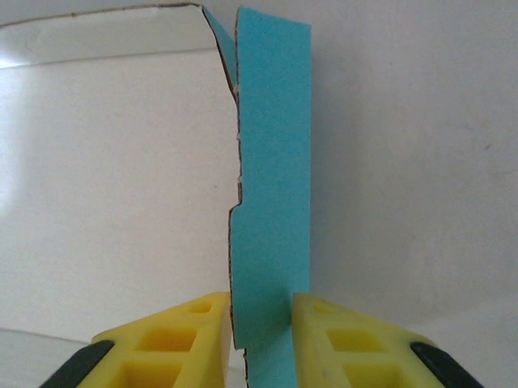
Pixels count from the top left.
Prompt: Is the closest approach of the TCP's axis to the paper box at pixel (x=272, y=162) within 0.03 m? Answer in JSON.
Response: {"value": false}

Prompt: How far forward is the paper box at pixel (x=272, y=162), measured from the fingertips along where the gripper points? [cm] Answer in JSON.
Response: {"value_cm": 0.6}

